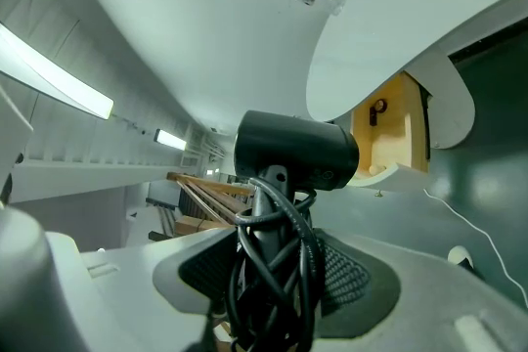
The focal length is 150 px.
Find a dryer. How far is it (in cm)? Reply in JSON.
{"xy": [293, 150], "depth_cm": 12.5}
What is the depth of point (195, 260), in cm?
6.2
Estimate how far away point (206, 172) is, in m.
4.77
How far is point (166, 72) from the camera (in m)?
1.25
